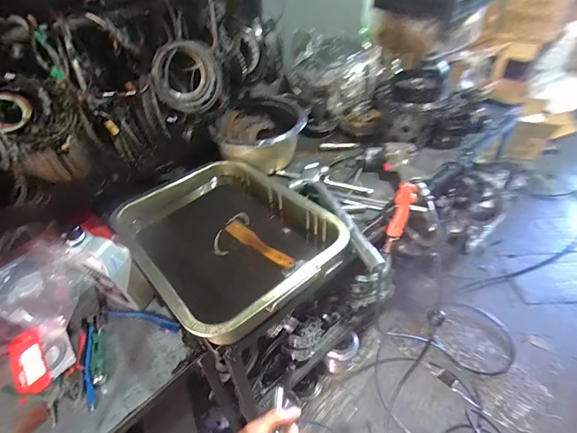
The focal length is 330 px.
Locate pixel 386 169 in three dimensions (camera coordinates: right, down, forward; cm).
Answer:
(27.9, -13.7, 97.8)

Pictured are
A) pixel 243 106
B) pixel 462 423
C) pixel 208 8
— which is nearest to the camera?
pixel 208 8

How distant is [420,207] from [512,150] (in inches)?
83.45

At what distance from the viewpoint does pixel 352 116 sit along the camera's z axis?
1220 mm

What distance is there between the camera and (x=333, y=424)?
1290 mm

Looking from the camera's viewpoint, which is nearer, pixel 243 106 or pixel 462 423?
pixel 243 106

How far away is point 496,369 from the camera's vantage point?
4.623ft

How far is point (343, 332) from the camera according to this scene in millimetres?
1073

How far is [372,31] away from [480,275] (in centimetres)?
129.8

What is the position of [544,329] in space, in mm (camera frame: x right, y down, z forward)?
(1097, 487, 1495)

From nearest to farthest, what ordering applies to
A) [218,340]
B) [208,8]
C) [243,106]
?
[218,340] → [208,8] → [243,106]

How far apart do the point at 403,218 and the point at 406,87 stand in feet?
1.515

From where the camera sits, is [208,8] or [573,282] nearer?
[208,8]

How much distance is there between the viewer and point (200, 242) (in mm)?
1071

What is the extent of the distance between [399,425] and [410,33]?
1.615m

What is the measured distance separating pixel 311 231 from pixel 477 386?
108.4 centimetres

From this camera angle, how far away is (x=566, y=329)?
148.9cm

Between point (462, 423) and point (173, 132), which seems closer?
point (173, 132)

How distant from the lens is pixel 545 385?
1345 mm

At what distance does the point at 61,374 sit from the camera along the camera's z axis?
663 mm

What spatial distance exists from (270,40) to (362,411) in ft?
4.465

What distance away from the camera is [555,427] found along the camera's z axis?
4.052ft

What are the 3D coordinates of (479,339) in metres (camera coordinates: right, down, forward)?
(0.831, 0.539, 1.508)
